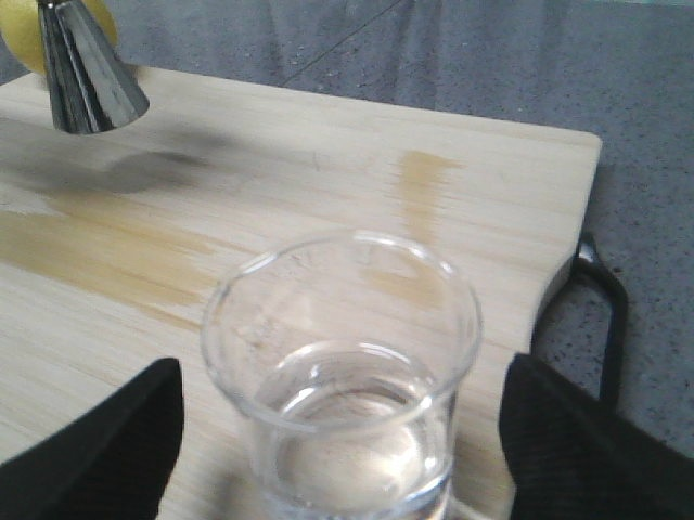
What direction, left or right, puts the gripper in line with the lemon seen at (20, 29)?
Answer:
Pretty sure it's left.
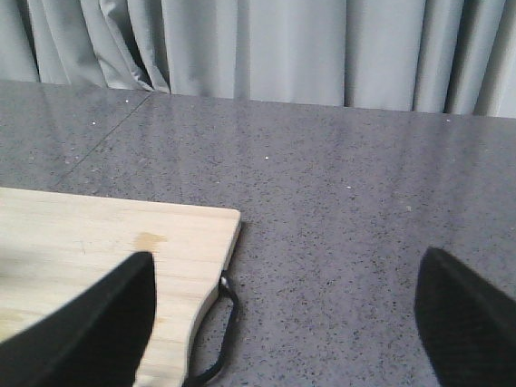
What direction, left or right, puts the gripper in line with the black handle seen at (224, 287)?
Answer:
Pretty sure it's left.
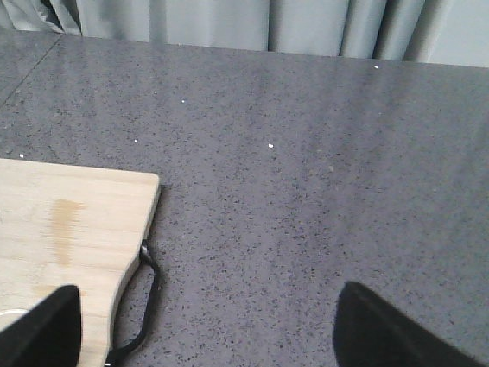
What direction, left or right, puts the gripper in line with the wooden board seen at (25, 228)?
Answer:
Pretty sure it's left.
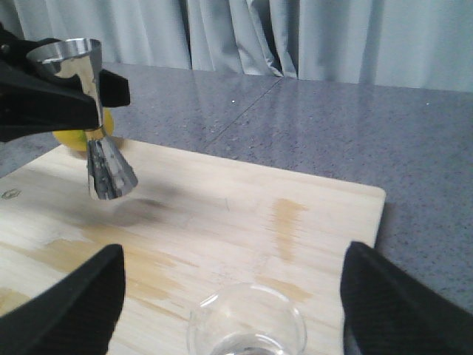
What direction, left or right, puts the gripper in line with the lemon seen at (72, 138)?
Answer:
Pretty sure it's left.
